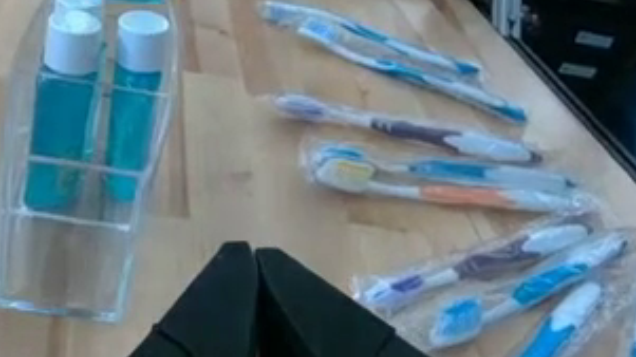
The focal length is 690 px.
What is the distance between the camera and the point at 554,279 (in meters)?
0.391

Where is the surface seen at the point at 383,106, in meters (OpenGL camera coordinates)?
(0.045, 0.052, -0.510)

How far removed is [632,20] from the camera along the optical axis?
85.6 cm

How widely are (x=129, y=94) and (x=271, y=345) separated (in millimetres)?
232

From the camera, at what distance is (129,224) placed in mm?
321

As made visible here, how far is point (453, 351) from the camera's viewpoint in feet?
1.081

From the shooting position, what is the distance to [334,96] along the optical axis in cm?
50.5

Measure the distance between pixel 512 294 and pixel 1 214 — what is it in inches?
10.04

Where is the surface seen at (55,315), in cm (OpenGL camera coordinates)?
(-10.9, -5.8, -27.3)

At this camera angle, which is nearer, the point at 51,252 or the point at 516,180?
the point at 51,252

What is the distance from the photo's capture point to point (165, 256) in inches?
12.60

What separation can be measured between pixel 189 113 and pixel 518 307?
21.7cm

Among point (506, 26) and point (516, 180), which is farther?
point (506, 26)

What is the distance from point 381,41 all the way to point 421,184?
7.99 inches

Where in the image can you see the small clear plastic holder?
(75,224)

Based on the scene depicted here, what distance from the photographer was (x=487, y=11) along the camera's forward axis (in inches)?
29.70

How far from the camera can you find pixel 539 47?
0.853m

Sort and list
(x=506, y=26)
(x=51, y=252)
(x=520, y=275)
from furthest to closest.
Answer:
(x=506, y=26)
(x=520, y=275)
(x=51, y=252)
